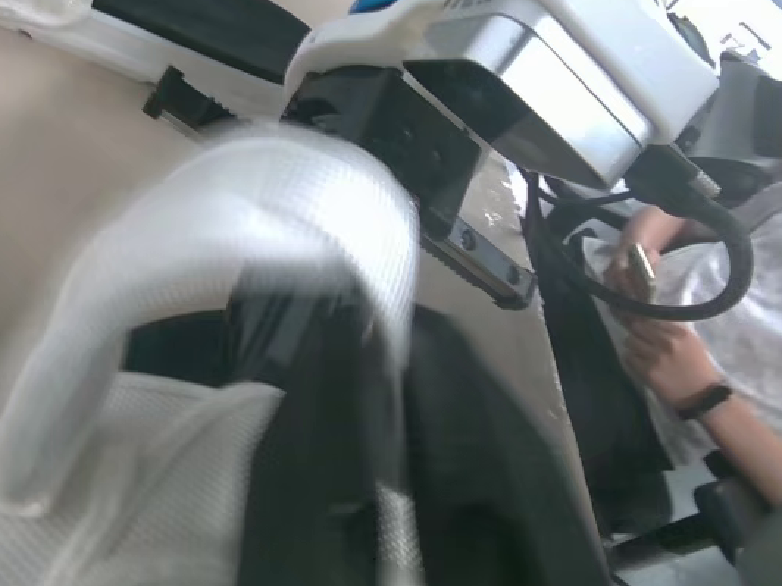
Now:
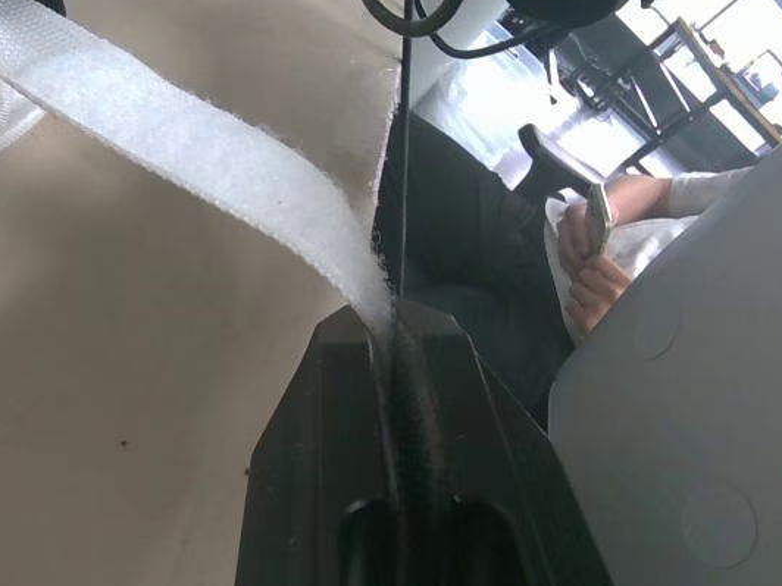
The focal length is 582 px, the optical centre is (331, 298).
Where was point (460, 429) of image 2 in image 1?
on the gripper
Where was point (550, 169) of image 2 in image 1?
[578, 208]
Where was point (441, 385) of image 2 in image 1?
on the gripper
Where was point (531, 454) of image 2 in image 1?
on the gripper
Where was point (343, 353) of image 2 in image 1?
on the gripper
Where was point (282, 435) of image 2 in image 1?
on the gripper
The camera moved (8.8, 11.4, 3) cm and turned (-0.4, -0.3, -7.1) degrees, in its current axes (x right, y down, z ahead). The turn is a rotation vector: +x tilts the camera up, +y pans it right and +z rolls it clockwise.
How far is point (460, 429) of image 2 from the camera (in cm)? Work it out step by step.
In image 1: it moves with the camera, so can't triangulate
Depth ≈ 6.3 cm
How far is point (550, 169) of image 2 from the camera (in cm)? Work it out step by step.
In image 1: (578, 208)
Lens distortion: small
Without the rotation = (578, 208) rotated by (0.4, 0.3, 7.1) degrees = (591, 235)
Parallax in y = 235 - 169 = 66 px
Pixels from centre = 235 - 298 = -63 px
Depth = (focal length * move down - pixels from centre * move ahead) / parallax = (582 * 11.4 - (-63) * 3) / 66 = (6634.8 - (-189)) / 66 = 6823.8 / 66 = 103.4 cm
